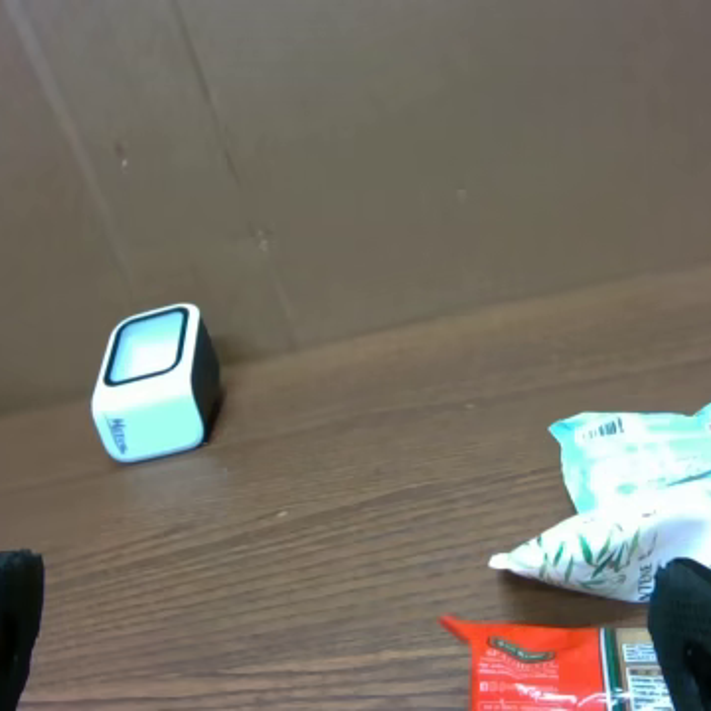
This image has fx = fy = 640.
end effector tip to the teal packet @ [632, 453] distance: 28.8 cm
